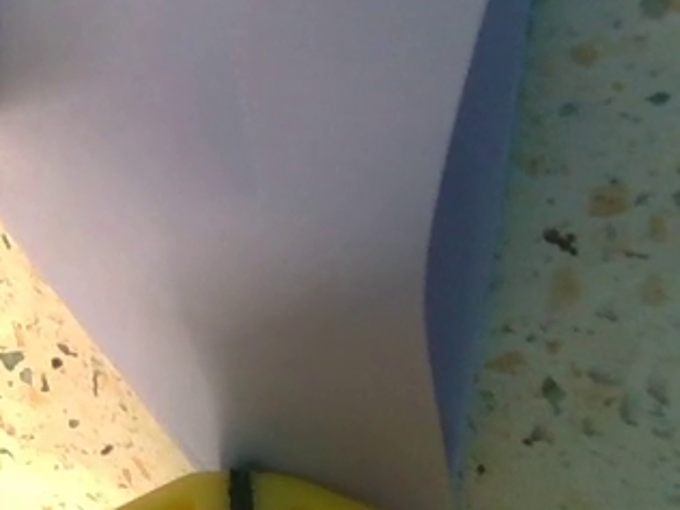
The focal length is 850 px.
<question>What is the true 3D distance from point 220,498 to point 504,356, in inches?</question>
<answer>1.2 inches.</answer>
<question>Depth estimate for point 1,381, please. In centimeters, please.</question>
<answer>10.2 centimeters.</answer>
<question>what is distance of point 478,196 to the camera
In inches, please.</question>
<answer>2.9 inches.</answer>
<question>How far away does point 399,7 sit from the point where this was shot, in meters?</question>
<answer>0.069 meters.</answer>
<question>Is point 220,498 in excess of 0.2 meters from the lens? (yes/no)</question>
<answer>No.</answer>
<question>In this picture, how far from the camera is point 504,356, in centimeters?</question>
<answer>7.9 centimeters.</answer>
